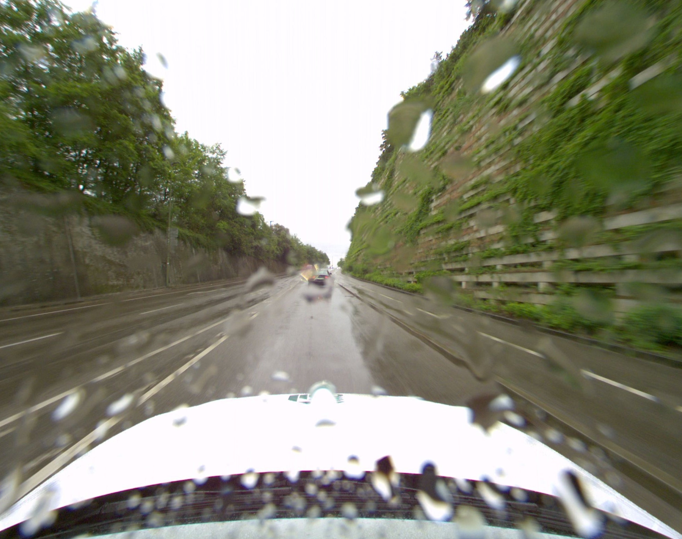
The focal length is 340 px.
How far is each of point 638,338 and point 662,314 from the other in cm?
53

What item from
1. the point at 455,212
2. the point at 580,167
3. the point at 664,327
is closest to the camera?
the point at 664,327

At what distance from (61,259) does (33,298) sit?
217 centimetres

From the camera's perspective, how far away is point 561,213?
9589 millimetres

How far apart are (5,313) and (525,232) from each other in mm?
16564

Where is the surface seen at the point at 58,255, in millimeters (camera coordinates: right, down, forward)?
(-11524, -564, 12579)

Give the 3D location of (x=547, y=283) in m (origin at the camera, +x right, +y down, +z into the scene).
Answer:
(5.58, 0.38, 9.77)

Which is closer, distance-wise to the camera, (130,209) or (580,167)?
(580,167)

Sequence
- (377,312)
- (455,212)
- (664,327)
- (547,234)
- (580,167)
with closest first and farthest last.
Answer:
(664,327) → (580,167) → (547,234) → (377,312) → (455,212)

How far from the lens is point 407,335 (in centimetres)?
771

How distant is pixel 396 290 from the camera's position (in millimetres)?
20236

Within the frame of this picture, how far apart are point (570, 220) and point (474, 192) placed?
7220mm

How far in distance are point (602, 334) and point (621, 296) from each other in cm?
115

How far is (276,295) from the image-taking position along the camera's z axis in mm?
17774

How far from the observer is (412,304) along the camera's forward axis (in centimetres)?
1338

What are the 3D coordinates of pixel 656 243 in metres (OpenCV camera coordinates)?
(5.93, -0.48, 6.97)

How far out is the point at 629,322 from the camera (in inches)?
250

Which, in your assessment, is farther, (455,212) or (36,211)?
(455,212)

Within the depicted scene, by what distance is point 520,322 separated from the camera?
28.1ft

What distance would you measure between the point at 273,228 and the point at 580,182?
54.4 metres

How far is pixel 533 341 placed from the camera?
6.70 metres

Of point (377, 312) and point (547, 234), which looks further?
point (377, 312)

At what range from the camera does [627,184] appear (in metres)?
7.63
